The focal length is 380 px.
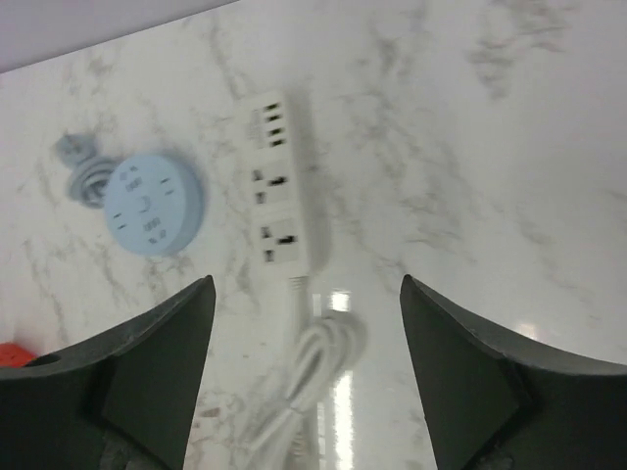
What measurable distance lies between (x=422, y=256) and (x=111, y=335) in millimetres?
251

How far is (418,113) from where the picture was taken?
1.004 feet

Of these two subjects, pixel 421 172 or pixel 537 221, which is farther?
pixel 421 172

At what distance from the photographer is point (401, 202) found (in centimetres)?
30.9

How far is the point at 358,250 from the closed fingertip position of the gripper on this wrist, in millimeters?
178

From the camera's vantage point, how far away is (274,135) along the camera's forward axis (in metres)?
0.320

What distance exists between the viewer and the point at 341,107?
1.083 ft

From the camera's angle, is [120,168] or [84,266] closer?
[120,168]

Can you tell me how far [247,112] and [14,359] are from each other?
404 millimetres

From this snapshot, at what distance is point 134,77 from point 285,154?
230 mm

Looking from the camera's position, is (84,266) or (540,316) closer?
(540,316)

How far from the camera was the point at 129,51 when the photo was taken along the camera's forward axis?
0.424 metres

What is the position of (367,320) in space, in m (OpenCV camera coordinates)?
(0.046, 0.070, 0.317)

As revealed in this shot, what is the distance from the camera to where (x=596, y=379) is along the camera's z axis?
0.157 feet

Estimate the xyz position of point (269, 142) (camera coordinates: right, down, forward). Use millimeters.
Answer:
(-35, -78, 322)

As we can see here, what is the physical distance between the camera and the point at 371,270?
31.7 cm

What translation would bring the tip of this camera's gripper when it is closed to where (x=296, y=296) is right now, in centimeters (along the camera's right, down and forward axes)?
(-1.2, 3.3, 19.2)

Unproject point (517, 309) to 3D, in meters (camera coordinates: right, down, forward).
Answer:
(0.150, 0.054, 0.276)

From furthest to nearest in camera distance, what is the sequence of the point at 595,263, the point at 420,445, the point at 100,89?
the point at 100,89 > the point at 420,445 > the point at 595,263

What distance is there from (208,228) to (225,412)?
17.9 cm

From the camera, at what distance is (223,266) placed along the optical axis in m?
0.371

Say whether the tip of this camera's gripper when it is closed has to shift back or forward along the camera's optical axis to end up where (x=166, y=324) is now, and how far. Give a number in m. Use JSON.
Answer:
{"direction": "back", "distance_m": 0.048}

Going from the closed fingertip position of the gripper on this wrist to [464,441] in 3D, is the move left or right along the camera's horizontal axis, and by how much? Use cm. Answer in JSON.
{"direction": "right", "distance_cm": 3.8}

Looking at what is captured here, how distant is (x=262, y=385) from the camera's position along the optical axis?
352 millimetres

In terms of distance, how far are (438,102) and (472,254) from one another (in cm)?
12.2

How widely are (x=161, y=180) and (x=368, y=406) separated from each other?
281mm

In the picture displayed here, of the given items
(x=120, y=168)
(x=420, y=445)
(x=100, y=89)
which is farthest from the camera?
(x=100, y=89)
